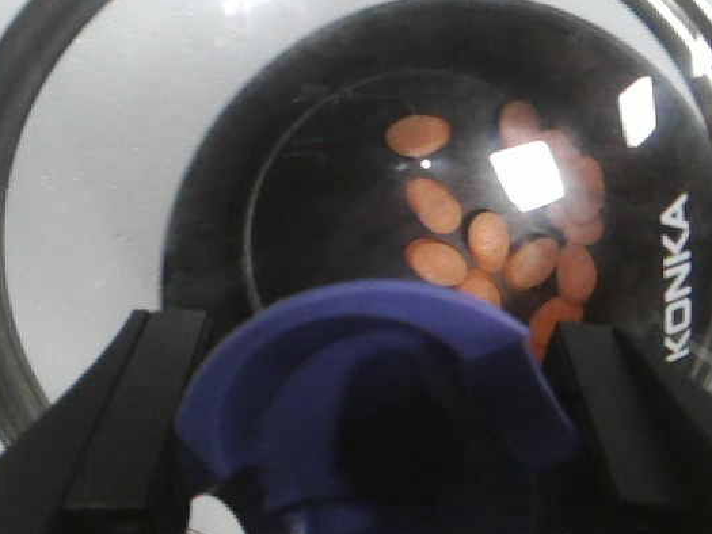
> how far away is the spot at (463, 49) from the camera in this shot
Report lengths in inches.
I'd estimate 8.6 inches.
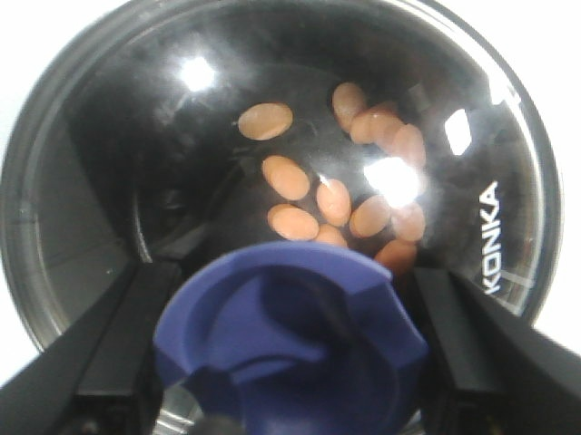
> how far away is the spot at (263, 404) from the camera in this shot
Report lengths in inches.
I'd estimate 3.7 inches.
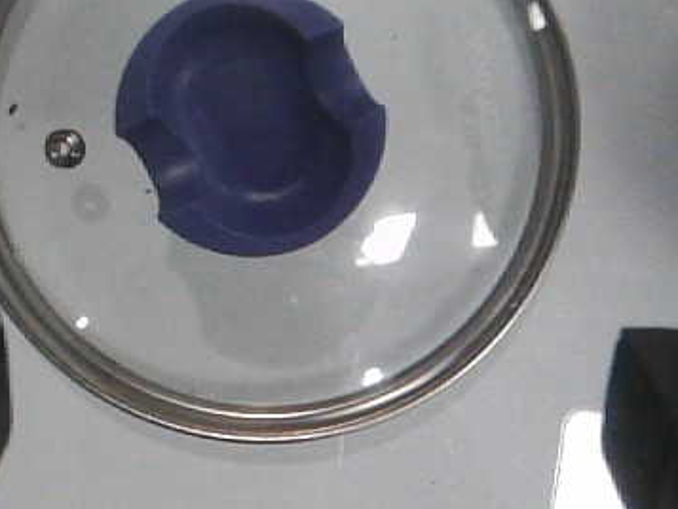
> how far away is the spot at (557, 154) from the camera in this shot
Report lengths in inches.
I'd estimate 10.3 inches.
